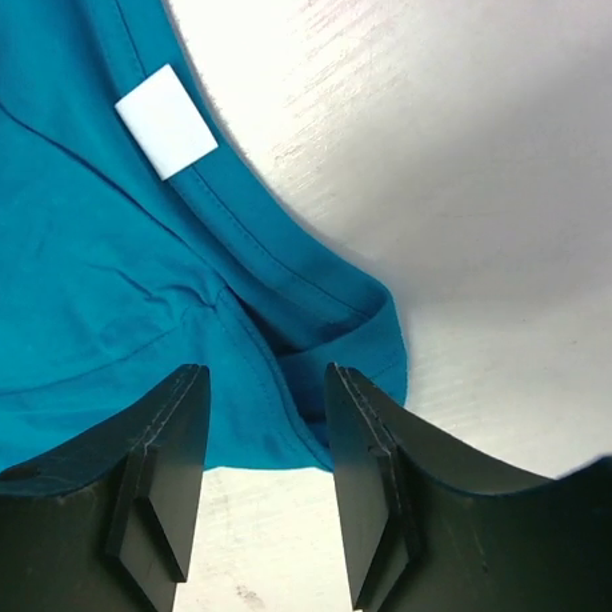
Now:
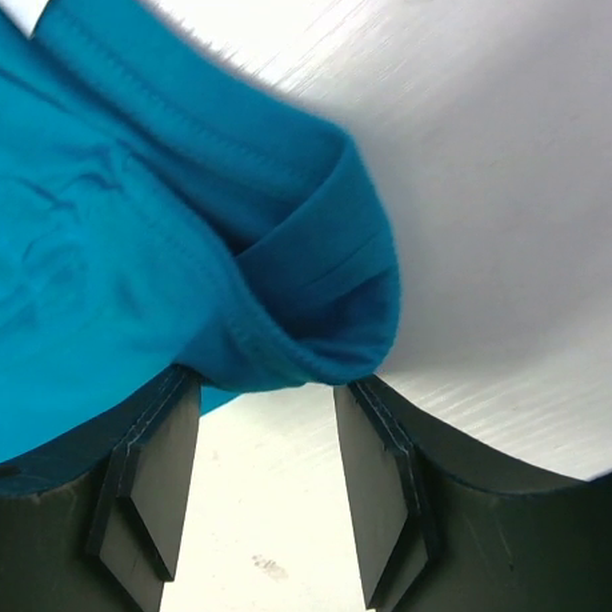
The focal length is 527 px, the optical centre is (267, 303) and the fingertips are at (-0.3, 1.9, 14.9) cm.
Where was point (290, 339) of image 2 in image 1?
[308, 429]
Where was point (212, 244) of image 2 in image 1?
[267, 356]
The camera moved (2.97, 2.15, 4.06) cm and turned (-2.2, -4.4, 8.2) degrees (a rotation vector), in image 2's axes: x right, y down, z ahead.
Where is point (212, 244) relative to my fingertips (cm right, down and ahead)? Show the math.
Same point in image 1: (267, 356)
Lens distortion: small
Without the rotation = (267, 356) rotated by (2.2, 4.4, -8.2) degrees = (313, 332)
Shift in x = 313 - 212 = 101 px
Pixels from centre = 313 - 267 = 46 px
Depth = (focal length * move right - pixels from centre * move ahead) / shift = (527 * 2.97 - 46 * 4.06) / 101 = (1565.19 - 186.76) / 101 = 1378.43 / 101 = 13.6 cm
Right of the camera = (x - centre x) * depth / focal length = (212 - 267) * 13.6 / 527 = -1.4 cm
Down from the camera = (y - centre y) * depth / focal length = (244 - 303) * 13.6 / 527 = -1.5 cm
From the fingertips = (right, down, depth) - fingertips = (-1.4, -1.5, 13.6) - (-0.3, 1.9, 14.9) = (-1.1, -3.4, -1.3) cm
Between the fingers? no
